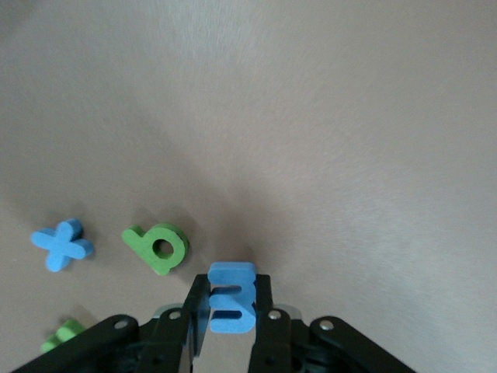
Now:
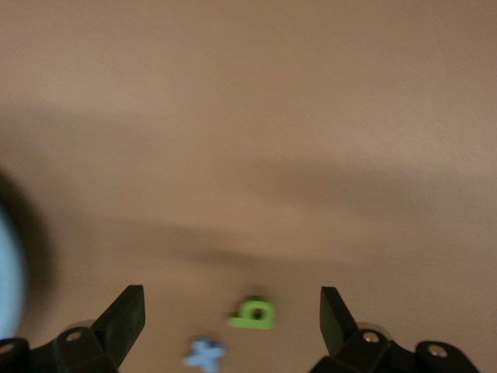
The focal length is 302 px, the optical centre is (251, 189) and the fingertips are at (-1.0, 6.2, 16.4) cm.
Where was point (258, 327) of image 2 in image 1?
[149, 262]
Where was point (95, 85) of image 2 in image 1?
out of view
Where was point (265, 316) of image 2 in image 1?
[166, 256]
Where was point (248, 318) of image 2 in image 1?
[147, 244]
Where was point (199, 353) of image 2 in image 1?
[56, 236]
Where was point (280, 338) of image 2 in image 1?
[163, 297]
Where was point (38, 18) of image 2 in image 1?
out of view
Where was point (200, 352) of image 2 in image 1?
[58, 236]
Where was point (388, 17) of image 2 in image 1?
out of view
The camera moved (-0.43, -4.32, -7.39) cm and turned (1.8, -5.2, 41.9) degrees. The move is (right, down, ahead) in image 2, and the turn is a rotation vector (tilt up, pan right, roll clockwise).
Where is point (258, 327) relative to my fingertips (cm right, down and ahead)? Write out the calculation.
Match in image 1: (149, 262)
Lens distortion: small
With the camera's turn undone = (149, 262) rotated by (-1.8, 5.2, -41.9) degrees = (252, 310)
Parallax in y = 310 - 327 = -17 px
Pixels from centre = 310 - 189 = 121 px
Depth = (focal length · move down - pixels from centre · move ahead) / parallax = (302 · (-4.32) - 121 · (-7.39)) / (-17) = (-1304.64 - (-894.19)) / (-17) = -410.45 / (-17) = 24.1 cm
Right of the camera = (x - centre x) · depth / focal length = (258 - 251) · 24.1 / 302 = 0.6 cm
Down from the camera = (y - centre y) · depth / focal length = (327 - 189) · 24.1 / 302 = 11.0 cm
From the fingertips = (right, down, depth) - fingertips = (0.6, 11.0, 24.1) - (-1.0, 6.2, 16.4) = (1.6, 4.8, 7.7) cm
Would closing now pinch that exact spot? no
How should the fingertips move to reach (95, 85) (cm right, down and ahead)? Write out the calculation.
Match in image 1: out of view, so can't triangulate
Depth ≈ 21.3 cm
Right of the camera ≈ -11.1 cm
Down from the camera ≈ -7.5 cm
From the fingertips = (right, down, depth) - fingertips = (-11.1, -7.5, 21.3) - (-1.0, 6.2, 16.4) = (-10.1, -13.7, 4.9) cm
Would closing now pinch that exact spot? no
